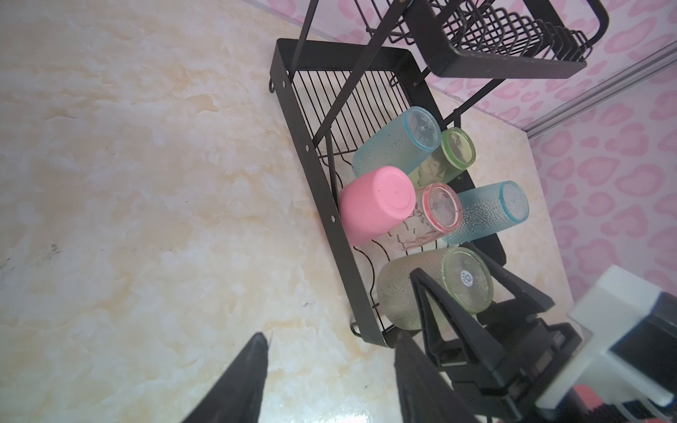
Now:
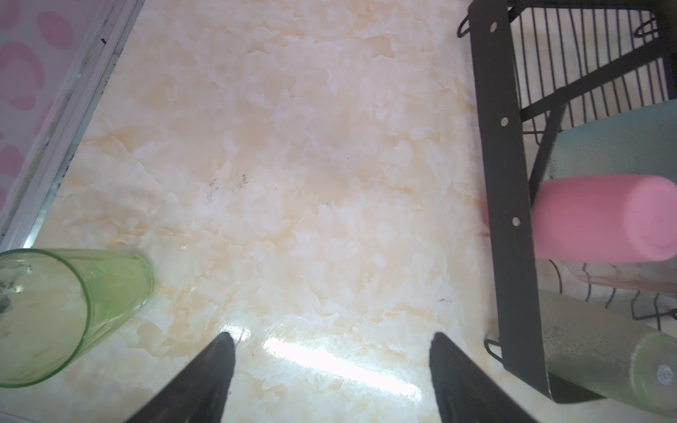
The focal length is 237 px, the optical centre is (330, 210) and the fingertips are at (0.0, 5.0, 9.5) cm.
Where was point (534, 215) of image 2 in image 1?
[340, 211]
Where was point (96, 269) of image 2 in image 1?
out of view
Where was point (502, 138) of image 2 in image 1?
[310, 160]
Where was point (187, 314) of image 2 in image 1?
out of view
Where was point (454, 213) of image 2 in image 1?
[299, 227]
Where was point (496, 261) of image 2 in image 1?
[334, 254]
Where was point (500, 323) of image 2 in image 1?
[351, 305]
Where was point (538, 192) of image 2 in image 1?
[338, 195]
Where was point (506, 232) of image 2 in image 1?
[331, 230]
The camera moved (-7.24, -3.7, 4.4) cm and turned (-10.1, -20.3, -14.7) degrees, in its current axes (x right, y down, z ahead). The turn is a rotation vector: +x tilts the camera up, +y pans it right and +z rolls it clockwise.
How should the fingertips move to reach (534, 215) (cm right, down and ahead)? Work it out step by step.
In image 1: (340, 211)
Lens distortion: small
Corrected for the turn = (340, 211) rotated by (10.1, 20.3, 14.7) degrees = (434, 182)
Disparity in x = 434 - 534 = -100 px
Pixels from centre = 434 - 330 = 104 px
Depth = (focal length × move right - pixels from centre × move ahead) / disparity = (237 × (-7.24) - 104 × 4.4) / (-100) = (-1715.88 - 457.6) / (-100) = -2173.48 / (-100) = 21.7 cm
Right of the camera = (x - centre x) × depth / focal length = (534 - 330) × 21.7 / 237 = 18.7 cm
Down from the camera = (y - centre y) × depth / focal length = (215 - 210) × 21.7 / 237 = 0.5 cm
From the fingertips = (right, down, depth) - fingertips = (18.7, 0.5, 21.7) - (0.0, 5.0, 9.5) = (18.7, -4.5, 12.2) cm
Would closing now pinch that exact spot? no
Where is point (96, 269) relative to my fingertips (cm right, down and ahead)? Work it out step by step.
In image 1: out of view, so can't triangulate
Depth ≈ 17.6 cm
Right of the camera ≈ -17.4 cm
Down from the camera ≈ 4.1 cm
From the fingertips = (right, down, depth) - fingertips = (-17.4, 4.1, 17.6) - (0.0, 5.0, 9.5) = (-17.4, -0.9, 8.1) cm
Would closing now pinch that exact spot? no
